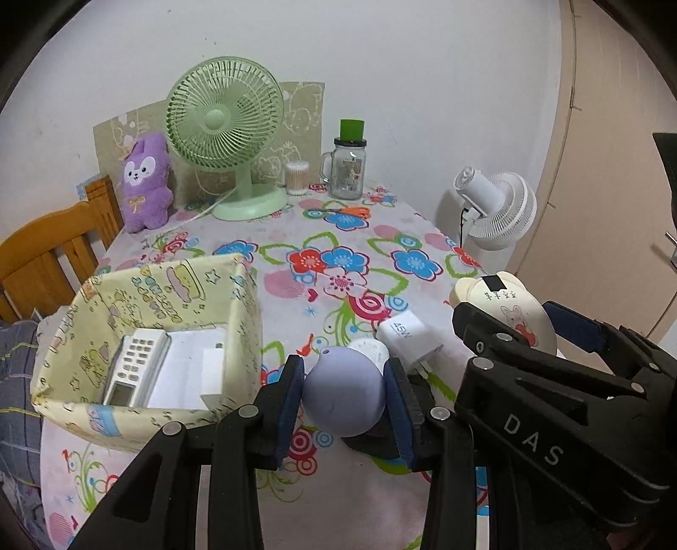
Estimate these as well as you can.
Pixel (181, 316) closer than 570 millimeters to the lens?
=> yes
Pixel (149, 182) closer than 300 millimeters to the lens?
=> no
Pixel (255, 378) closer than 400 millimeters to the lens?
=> yes
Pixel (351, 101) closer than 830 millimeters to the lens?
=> yes
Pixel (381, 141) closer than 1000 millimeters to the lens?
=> yes
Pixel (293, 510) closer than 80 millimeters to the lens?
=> no
